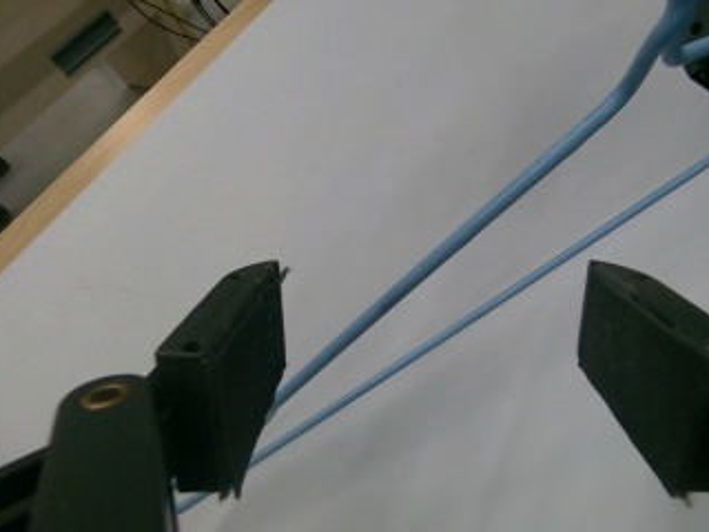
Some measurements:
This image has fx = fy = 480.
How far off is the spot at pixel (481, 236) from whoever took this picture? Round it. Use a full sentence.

Measured from the camera, the spot at pixel (481, 236) is 25 centimeters away.

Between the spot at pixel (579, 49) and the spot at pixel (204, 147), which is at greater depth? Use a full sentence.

Comparing how far the spot at pixel (579, 49) and the spot at pixel (204, 147) are from the camera, the farther is the spot at pixel (204, 147).

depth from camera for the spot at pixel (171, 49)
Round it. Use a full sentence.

In this image, the depth of the spot at pixel (171, 49) is roughly 157 centimeters.

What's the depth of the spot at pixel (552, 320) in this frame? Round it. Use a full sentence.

The distance from the camera to the spot at pixel (552, 320) is 22 centimeters.

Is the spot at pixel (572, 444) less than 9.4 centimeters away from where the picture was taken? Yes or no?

no

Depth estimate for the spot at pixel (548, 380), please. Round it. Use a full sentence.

The spot at pixel (548, 380) lies at roughly 20 centimeters from the camera.

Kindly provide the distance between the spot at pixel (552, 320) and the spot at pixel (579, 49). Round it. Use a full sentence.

The vector from the spot at pixel (552, 320) to the spot at pixel (579, 49) has a length of 21 centimeters.

